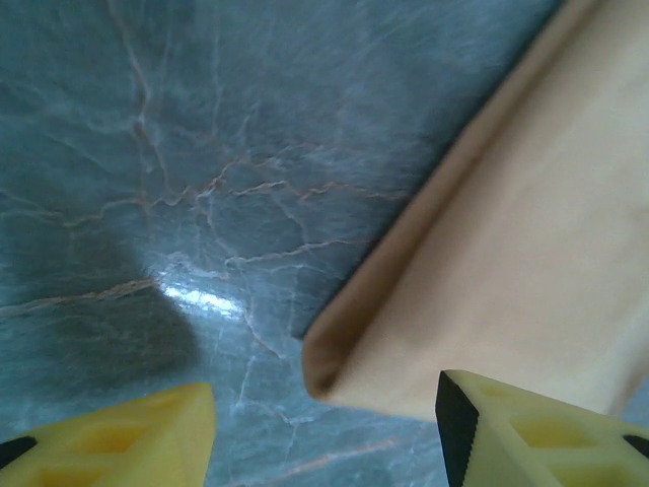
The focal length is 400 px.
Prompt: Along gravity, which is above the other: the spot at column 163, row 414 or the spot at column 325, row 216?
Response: the spot at column 163, row 414

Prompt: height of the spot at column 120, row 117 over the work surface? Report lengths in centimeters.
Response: 0.0 centimeters

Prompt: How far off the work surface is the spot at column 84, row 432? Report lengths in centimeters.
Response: 2.4 centimeters

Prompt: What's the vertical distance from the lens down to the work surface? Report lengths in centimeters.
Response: 7.3 centimeters

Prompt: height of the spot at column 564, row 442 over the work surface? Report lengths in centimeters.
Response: 5.7 centimeters

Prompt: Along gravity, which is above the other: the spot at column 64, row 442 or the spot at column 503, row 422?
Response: the spot at column 503, row 422

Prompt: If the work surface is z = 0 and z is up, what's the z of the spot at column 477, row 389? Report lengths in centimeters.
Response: 4.3 centimeters

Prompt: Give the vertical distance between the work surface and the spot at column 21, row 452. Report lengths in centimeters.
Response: 2.6 centimeters

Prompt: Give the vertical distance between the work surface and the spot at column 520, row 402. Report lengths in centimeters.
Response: 4.9 centimeters

